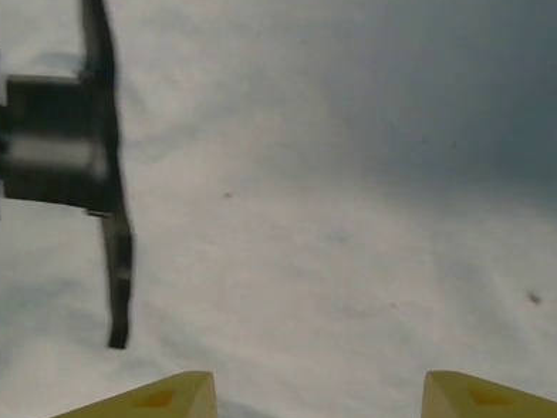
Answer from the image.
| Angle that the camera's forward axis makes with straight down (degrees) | 23 |
